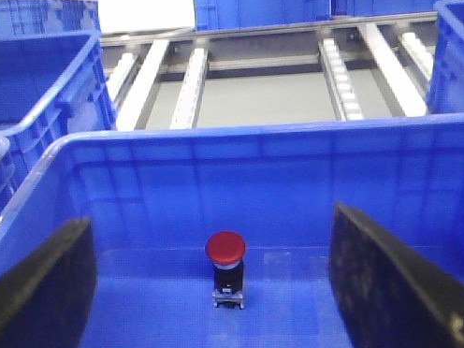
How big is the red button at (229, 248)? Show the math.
True size ≈ 3.7 cm
Endpoints: (206, 248), (245, 248)
Size in the image = 245 − 206 = 39 px
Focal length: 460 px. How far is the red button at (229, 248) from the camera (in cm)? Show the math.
Depth = focal length × true size ÷ size in the image = 460 × 3.7 ÷ 39 = 43.6 cm
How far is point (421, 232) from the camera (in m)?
0.477
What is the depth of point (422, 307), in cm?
7.3
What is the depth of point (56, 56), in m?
0.751
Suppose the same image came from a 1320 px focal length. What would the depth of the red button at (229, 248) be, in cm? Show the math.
Depth = focal length × true size ÷ size in the image = 1320 × 3.7 ÷ 39 = 125.2 cm
